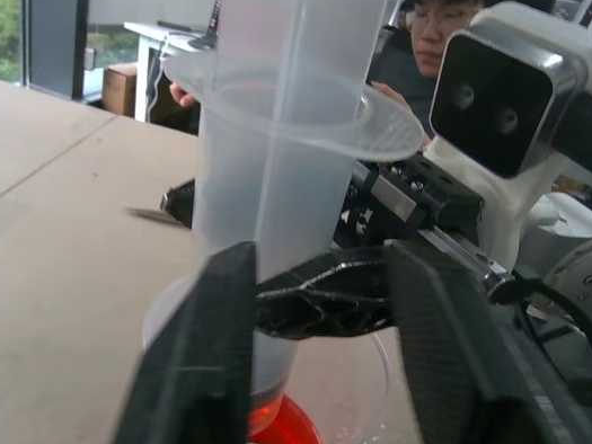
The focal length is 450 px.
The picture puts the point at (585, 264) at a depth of 21.4 centimeters.
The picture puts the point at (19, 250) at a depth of 29.2 centimeters.
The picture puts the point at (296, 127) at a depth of 9.6 centimeters.
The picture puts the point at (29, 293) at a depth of 26.3 centimeters.
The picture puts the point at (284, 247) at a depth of 11.4 centimeters.
